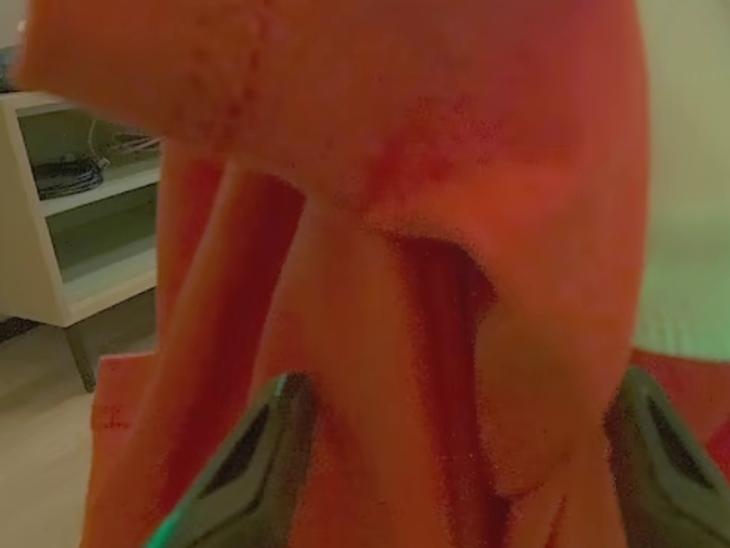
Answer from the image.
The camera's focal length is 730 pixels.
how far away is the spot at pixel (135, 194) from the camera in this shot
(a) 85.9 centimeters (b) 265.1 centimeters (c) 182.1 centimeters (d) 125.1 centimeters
c

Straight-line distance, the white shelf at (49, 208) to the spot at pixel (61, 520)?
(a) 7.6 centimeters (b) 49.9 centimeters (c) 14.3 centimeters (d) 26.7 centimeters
b

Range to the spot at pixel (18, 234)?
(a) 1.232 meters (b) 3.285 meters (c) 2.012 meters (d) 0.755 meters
a

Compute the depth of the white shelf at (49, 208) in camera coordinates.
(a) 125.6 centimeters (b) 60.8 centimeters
a

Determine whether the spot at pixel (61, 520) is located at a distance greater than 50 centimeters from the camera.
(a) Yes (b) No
a

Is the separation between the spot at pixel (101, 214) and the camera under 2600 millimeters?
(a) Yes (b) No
a

